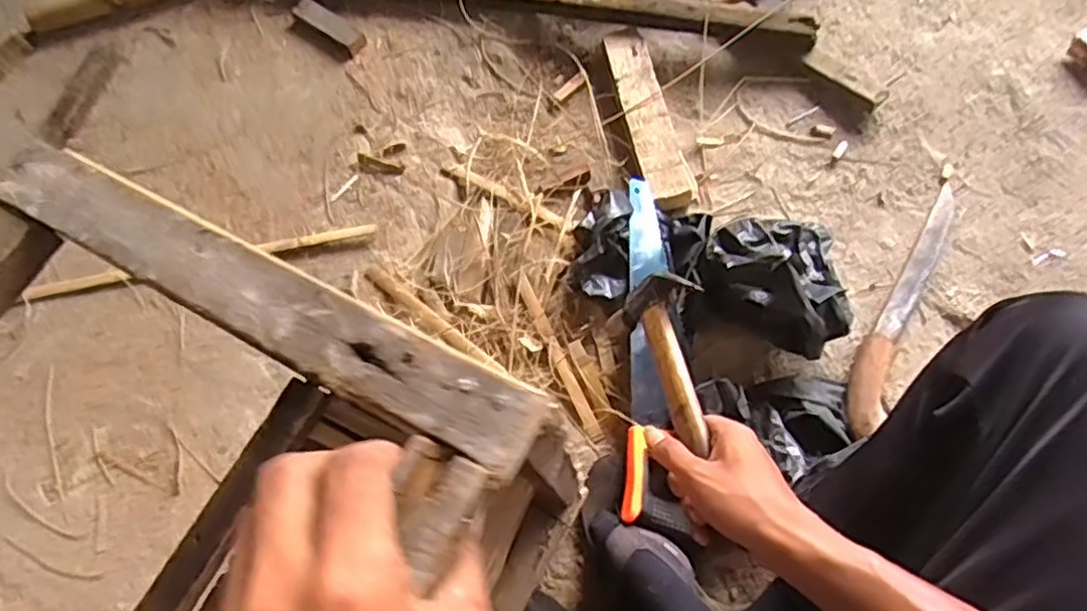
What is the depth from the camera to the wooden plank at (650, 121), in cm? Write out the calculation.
Edges: (616, 33), (680, 209)
Actual size across the line of sight ≈ 24.3 cm
Apparent size = √((680 − 616)² + (209 − 33)²) = 187 px
Focal length ≈ 680 px
Depth = focal length × actual size / apparent size = 680 × 24.3 / 187 = 88.4 cm
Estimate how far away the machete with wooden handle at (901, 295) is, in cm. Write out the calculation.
Edges: (943, 183), (853, 437)
Actual size across the line of sight ≈ 32.0 cm
Apparent size = √((943 − 853)² + (437 − 183)²) = 269 px
Depth = focal length × actual size / apparent size = 680 × 32.0 / 269 = 80.9 cm
